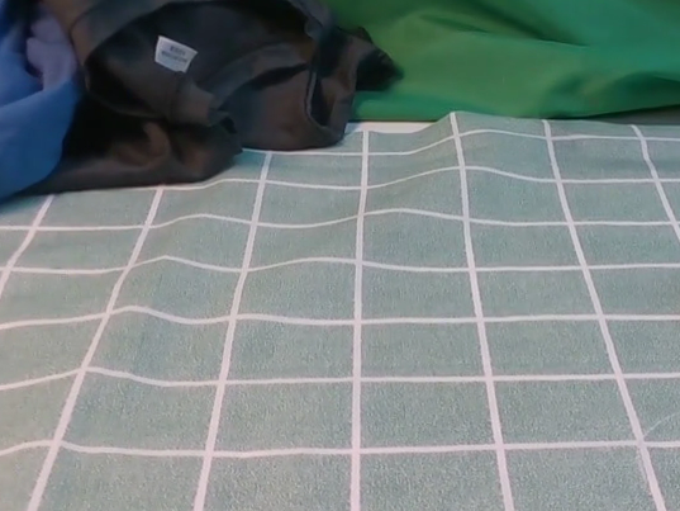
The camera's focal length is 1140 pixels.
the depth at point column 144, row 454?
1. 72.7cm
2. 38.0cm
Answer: 2
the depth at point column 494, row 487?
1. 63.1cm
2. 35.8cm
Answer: 2
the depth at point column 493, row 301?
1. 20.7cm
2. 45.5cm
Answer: 2
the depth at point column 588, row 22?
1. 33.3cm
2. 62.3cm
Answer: 2
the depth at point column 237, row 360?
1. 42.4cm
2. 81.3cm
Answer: 1
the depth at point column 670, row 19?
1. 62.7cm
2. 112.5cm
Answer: 1
